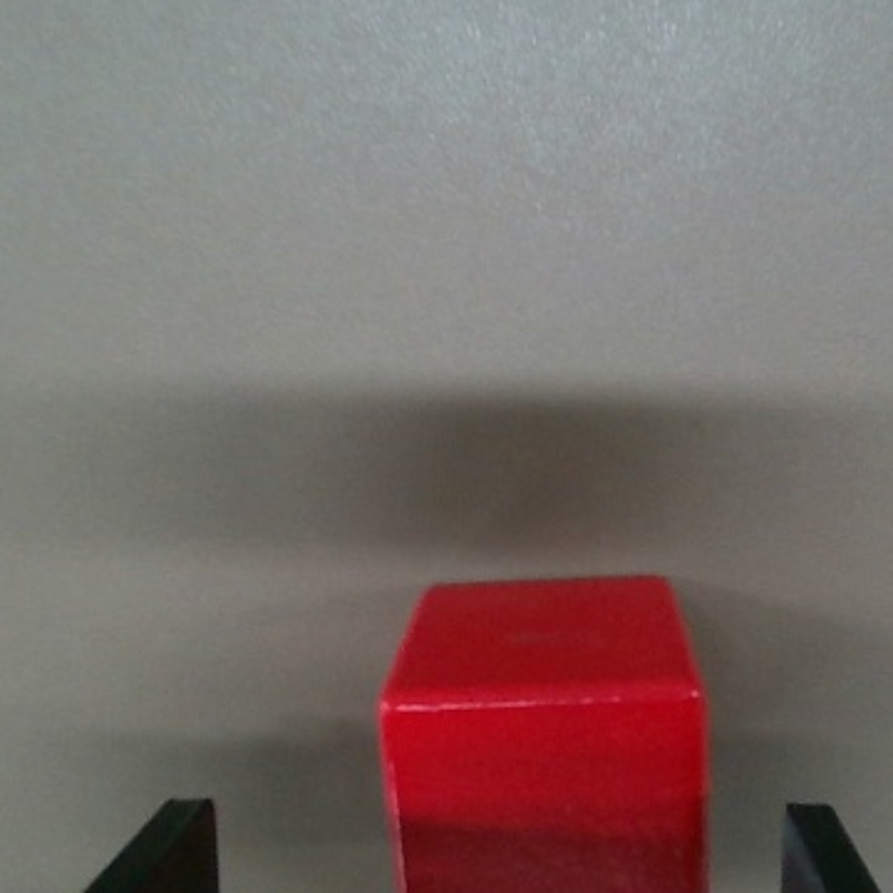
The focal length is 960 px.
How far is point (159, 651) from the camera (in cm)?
19.0
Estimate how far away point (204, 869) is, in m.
0.145
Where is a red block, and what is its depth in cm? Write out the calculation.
Position in the image: (542, 705)
Opposite edges: (385, 780), (705, 765)
Span in the image = sqrt((705 - 385)^2 + (780 - 765)^2) = 320 px
True span ≈ 4.6 cm
Distance = focal length * true span / span in the image = 960 * 4.6 / 320 = 13.8 cm
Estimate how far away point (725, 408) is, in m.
0.179
